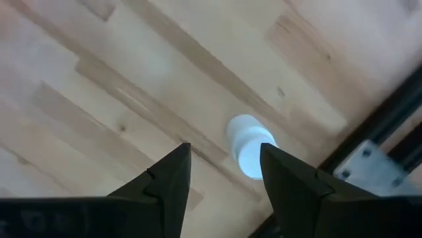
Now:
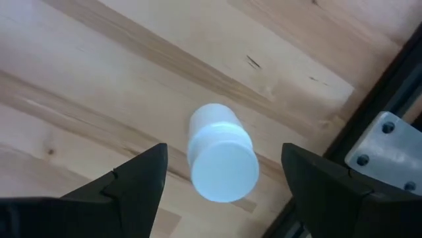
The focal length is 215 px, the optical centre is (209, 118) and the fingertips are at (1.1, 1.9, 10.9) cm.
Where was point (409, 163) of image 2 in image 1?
[379, 183]
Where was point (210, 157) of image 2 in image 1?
[248, 153]
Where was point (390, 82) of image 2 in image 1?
[373, 121]
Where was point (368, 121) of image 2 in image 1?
[354, 146]
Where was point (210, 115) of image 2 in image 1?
[247, 123]
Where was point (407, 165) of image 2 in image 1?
[377, 184]
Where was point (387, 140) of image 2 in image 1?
[365, 162]
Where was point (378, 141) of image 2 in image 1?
[358, 162]
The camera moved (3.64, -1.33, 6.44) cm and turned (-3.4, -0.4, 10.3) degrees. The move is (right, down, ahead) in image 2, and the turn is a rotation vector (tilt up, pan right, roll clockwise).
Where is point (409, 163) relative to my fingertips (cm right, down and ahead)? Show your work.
In image 1: (379, 183)
Lens distortion: small
Corrected for the turn = (379, 183) rotated by (3.4, 0.4, -10.3) degrees = (387, 139)
Shift in y = 139 - 163 = -24 px
Pixels from centre = 139 - 118 = 21 px
Depth = (focal length × move down - pixels from centre × move ahead) / shift = (215 × (-1.33) - 21 × 6.44) / (-24) = (-285.95 - 135.24) / (-24) = -421.19 / (-24) = 17.5 cm
Right of the camera ≈ 16.5 cm
Down from the camera ≈ 3.7 cm
Offset = (right, down, depth) - fingertips = (16.5, 3.7, 17.5) - (1.1, 1.9, 10.9) = (15.4, 1.8, 6.6) cm
Between the fingers? no
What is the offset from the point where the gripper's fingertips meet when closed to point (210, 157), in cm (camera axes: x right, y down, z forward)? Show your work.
In image 1: (248, 153)
Lens distortion: small
Corrected for the turn = (248, 153) rotated by (3.4, 0.4, -10.3) degrees = (254, 133)
Shift in x = 254 - 210 = 44 px
Pixels from centre = 254 - 209 = 45 px
Depth = (focal length × move right - pixels from centre × move ahead) / shift = (215 × 3.64 - 45 × 6.44) / 44 = (782.6 - 289.8) / 44 = 492.8 / 44 = 11.2 cm
Right of the camera = (x - centre x) × depth / focal length = (210 - 209) × 11.2 / 215 = 0.1 cm
Down from the camera = (y - centre y) × depth / focal length = (157 - 118) × 11.2 / 215 = 2.0 cm
Offset = (right, down, depth) - fingertips = (0.1, 2.0, 11.2) - (1.1, 1.9, 10.9) = (-1.0, 0.1, 0.3) cm
Between the fingers? yes
